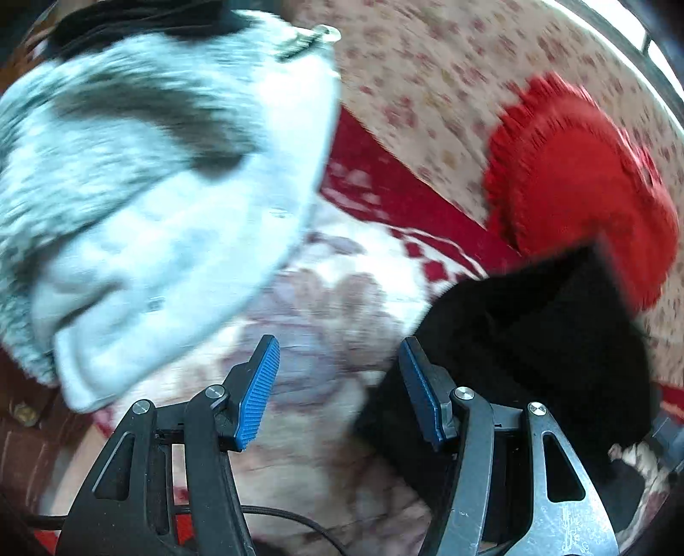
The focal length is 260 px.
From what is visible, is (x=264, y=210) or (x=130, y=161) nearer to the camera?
(x=130, y=161)

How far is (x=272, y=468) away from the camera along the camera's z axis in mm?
127

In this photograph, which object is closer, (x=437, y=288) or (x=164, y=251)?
(x=164, y=251)

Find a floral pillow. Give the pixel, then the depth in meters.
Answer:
(449, 85), 0.333 meters

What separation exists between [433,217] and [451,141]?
0.187 meters

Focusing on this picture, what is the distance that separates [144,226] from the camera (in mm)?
129

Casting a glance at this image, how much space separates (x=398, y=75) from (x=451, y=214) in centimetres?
29.0

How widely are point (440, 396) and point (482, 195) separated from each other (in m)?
0.407

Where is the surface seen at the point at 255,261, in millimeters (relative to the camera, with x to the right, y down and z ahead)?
(-63, -14, 193)

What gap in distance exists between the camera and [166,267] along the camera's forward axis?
146mm

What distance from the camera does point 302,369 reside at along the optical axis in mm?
165

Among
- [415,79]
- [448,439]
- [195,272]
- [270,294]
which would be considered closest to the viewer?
[448,439]

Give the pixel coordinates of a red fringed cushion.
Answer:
[577, 184]

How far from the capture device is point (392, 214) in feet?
0.937

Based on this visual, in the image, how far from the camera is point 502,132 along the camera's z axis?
0.953 ft

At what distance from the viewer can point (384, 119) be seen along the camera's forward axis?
0.390m

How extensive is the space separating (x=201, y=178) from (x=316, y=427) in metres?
0.189

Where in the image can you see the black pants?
[526, 342]

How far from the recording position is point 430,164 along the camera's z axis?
39.4 cm

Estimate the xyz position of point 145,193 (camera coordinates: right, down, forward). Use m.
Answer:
(-0.122, -0.055, 0.126)
